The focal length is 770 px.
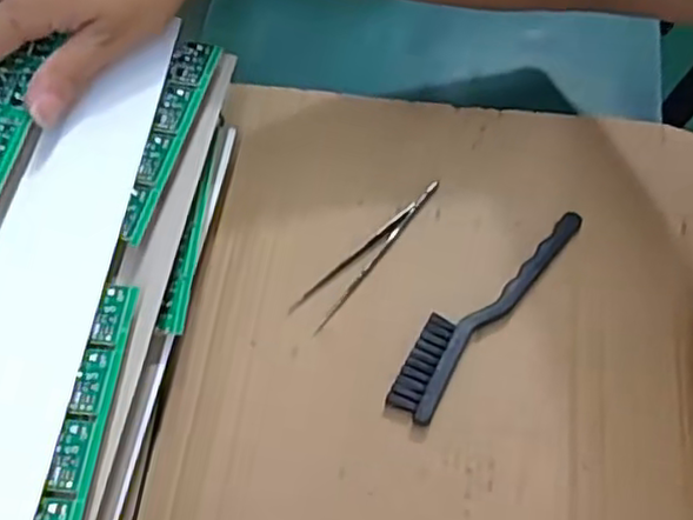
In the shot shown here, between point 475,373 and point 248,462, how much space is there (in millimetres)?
141

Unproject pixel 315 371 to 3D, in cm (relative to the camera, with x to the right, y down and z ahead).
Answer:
(-1.8, 6.6, 45.9)

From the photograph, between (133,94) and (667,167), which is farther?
(667,167)

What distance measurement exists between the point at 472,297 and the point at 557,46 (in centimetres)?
20.8

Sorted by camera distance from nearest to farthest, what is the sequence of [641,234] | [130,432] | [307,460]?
[130,432]
[307,460]
[641,234]

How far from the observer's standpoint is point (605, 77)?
55.5 centimetres

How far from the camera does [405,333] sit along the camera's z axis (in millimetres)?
470

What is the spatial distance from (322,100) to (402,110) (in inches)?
2.24

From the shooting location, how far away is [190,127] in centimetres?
44.3

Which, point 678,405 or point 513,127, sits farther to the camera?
point 513,127

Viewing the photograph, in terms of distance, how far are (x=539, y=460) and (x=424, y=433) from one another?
6.7 cm

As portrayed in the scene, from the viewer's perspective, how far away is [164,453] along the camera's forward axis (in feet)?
1.393

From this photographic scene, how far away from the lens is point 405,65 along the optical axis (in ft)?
1.851

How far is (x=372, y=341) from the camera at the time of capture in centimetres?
46.8

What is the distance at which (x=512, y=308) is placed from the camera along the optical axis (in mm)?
467

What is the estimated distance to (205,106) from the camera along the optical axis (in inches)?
17.73

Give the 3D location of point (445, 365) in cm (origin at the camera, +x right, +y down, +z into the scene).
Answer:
(5.8, 6.1, 44.9)

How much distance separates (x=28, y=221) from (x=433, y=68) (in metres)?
0.303

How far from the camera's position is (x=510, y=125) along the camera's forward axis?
53.2cm

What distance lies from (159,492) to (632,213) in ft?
1.107

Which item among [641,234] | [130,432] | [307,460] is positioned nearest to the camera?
[130,432]

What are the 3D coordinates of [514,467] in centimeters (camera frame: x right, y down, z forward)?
(9.5, 11.7, 43.3)

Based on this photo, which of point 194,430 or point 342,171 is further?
point 342,171
